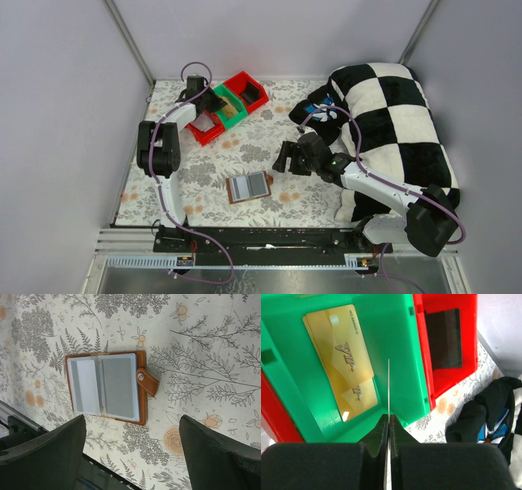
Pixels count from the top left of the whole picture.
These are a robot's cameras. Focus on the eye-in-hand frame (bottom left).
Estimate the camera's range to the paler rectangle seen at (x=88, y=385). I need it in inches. 12.0 inches
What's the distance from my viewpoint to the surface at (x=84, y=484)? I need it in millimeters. 385 millimeters
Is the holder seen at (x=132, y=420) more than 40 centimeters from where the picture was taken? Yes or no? no
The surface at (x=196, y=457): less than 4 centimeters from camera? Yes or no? no
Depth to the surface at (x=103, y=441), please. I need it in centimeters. 33.2 centimeters
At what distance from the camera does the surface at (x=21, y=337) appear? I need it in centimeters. 41.4 centimeters
